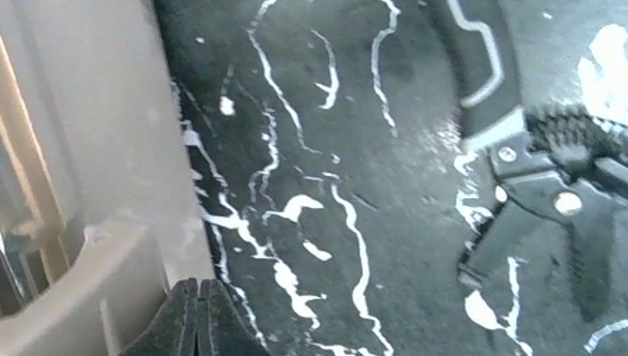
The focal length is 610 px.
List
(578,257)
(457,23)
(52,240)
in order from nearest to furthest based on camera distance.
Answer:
(52,240) < (457,23) < (578,257)

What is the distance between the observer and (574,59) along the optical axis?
0.659ft

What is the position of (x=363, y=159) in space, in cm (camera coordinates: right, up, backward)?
(1.7, 0.6, -22.6)

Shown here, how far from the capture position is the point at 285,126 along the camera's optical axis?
0.227m

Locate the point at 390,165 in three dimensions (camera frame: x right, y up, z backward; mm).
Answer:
(26, 4, -226)

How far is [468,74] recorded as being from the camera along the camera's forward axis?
0.199m

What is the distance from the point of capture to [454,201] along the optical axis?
8.94 inches

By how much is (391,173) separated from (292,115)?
0.041 metres

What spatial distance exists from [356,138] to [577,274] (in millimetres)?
88

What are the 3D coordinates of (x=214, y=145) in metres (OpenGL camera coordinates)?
(-0.039, 0.012, -0.235)

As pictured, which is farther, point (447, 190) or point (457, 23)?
point (447, 190)

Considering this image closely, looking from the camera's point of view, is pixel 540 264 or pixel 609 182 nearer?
pixel 609 182

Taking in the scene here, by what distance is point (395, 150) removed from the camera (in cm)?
22.3

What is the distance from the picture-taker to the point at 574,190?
209 mm

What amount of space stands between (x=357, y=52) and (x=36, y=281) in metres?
0.130

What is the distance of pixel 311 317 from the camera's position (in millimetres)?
261

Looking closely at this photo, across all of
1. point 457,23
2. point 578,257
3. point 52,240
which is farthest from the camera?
point 578,257

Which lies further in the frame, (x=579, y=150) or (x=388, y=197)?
(x=388, y=197)

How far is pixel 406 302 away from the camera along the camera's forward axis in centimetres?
24.9

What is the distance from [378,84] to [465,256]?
0.072m

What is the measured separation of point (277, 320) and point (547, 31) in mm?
152

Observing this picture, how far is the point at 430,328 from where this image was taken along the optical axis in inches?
9.94

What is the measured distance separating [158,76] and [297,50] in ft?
0.160
